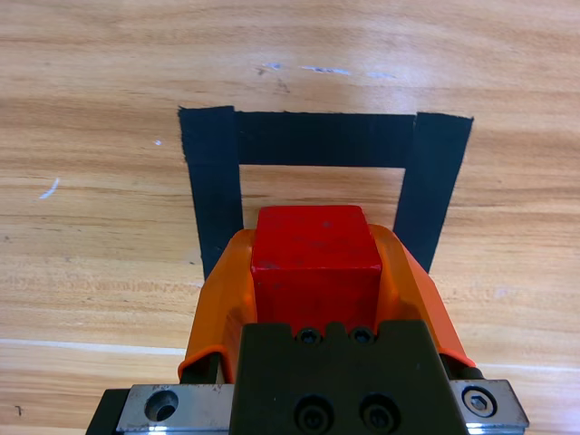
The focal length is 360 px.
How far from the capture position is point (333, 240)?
4.65 inches

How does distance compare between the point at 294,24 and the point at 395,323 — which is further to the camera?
the point at 294,24

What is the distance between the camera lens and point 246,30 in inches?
4.37

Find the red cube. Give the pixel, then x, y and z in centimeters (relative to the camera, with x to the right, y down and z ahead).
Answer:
(314,264), at (0.8, 1.3, 10.8)

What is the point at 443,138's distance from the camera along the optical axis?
0.126 m

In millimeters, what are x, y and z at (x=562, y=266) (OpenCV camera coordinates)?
(119, 20, 153)

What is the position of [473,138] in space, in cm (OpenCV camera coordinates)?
(6.5, -2.9, 12.5)

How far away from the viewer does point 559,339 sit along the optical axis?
0.579 ft

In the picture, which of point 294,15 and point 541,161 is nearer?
point 294,15

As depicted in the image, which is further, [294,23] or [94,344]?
[94,344]

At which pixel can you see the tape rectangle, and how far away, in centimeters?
(212, 182), 14.0 centimeters

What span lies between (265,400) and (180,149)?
3.85 inches

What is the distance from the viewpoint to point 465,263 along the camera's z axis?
0.154 m

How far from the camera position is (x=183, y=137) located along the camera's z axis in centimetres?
13.0

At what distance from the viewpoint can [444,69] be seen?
0.374 ft

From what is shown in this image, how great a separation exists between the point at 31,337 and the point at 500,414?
0.739ft

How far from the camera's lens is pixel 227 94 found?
0.122m

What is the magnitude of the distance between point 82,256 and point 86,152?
0.177 ft

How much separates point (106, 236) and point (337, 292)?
4.20 inches
